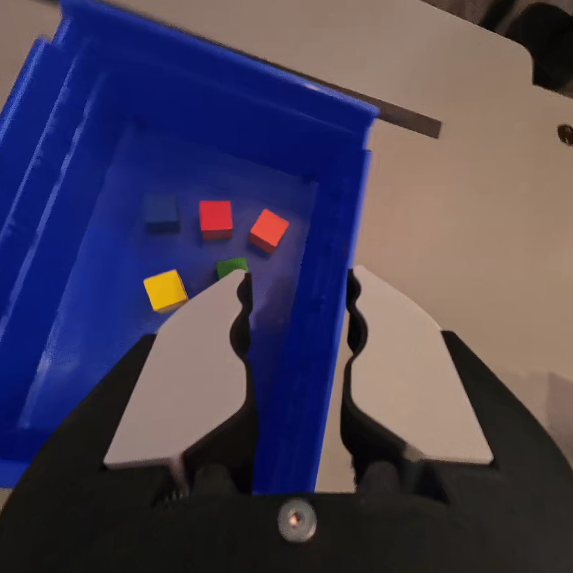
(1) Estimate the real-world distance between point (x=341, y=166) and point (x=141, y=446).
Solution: 258 millimeters
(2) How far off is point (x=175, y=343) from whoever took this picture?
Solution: 92 millimeters
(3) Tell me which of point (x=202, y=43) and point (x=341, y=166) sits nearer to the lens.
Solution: Point (x=202, y=43)
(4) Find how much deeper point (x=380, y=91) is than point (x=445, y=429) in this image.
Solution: 299 millimeters
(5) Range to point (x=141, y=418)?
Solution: 71 millimeters
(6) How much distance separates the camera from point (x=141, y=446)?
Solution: 66 millimeters
